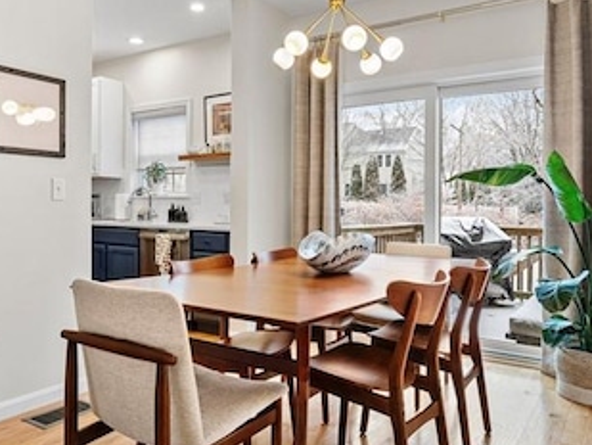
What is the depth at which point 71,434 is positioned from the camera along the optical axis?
161 cm

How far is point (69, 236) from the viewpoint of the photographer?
296cm

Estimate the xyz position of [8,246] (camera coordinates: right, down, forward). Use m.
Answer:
(-1.41, 0.11, 2.66)

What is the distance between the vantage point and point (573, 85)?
3319mm

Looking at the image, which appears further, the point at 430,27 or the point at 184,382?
the point at 430,27

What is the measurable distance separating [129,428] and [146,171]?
14.7ft

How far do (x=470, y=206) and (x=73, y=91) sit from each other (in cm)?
274

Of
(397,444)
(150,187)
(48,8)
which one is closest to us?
(397,444)

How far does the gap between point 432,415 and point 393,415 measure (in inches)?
10.1

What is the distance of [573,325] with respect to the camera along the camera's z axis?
3.07 metres

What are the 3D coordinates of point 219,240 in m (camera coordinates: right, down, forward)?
(-0.63, 0.14, 4.49)

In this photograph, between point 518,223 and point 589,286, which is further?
point 518,223

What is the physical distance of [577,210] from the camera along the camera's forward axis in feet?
9.74

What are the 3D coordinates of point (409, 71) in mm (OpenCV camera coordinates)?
(811, -1101, 4050)

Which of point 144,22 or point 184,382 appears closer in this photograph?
point 184,382

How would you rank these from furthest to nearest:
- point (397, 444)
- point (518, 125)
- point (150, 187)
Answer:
point (150, 187) > point (518, 125) > point (397, 444)

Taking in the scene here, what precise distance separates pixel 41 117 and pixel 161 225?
6.83 ft

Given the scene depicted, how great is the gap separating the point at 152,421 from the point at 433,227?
3.01 metres

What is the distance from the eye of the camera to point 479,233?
414cm

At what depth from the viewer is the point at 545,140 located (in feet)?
11.5

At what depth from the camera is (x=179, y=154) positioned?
18.1 feet

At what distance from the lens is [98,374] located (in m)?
1.58

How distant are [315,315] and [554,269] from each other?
2392mm
